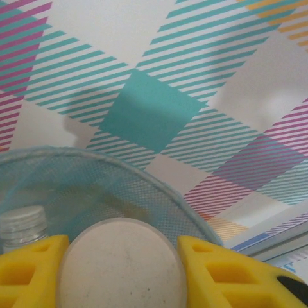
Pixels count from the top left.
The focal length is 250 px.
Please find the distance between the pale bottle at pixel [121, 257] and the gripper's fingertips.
0.017 meters
